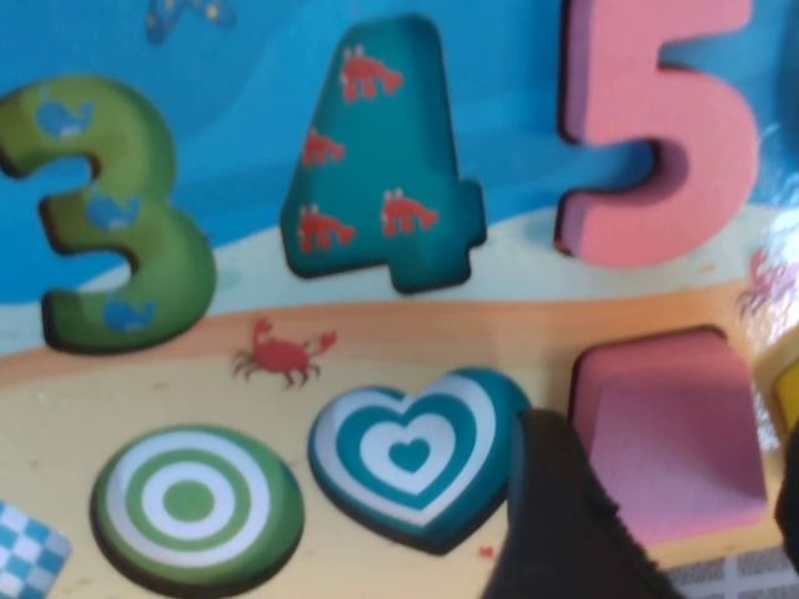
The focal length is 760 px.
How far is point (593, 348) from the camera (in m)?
0.120
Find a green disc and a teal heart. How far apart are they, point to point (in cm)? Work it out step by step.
Green disc: at (197, 512), depth ~ 13.0 cm
Teal heart: at (417, 467), depth ~ 13.0 cm
Difference across the image ~ 3.8 cm
Depth difference = 13.0 - 13.0 = 0.0 cm
Total distance = sqrt(difference across the image**2 + depth difference**2) = sqrt(3.8**2 + 0.0**2) = 3.8 cm
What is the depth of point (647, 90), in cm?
10.0
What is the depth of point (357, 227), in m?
0.113
